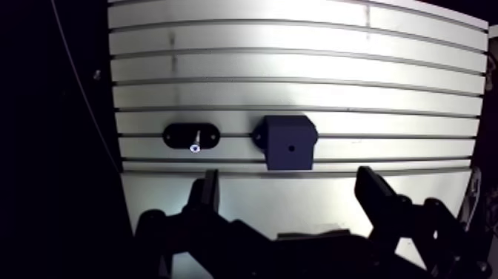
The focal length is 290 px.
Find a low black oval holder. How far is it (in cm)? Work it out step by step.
Location: (190, 136)
Opposite edges: (161, 135), (220, 135)
Apparent size = 220 − 161 = 59 px
Physical size ≈ 10.6 cm
Distance = focal length × physical size / apparent size = 290 × 10.6 / 59 = 52.1 cm
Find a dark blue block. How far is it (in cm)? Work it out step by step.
Location: (289, 141)
Opposite edges: (284, 115), (284, 170)
Apparent size = 170 − 115 = 55 px
Physical size ≈ 9.2 cm
Distance = focal length × physical size / apparent size = 290 × 9.2 / 55 = 48.5 cm
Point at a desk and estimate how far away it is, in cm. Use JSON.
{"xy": [415, 104], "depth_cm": 48.2}
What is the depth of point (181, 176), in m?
0.532
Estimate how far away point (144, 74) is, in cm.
48.0
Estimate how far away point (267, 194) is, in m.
0.539
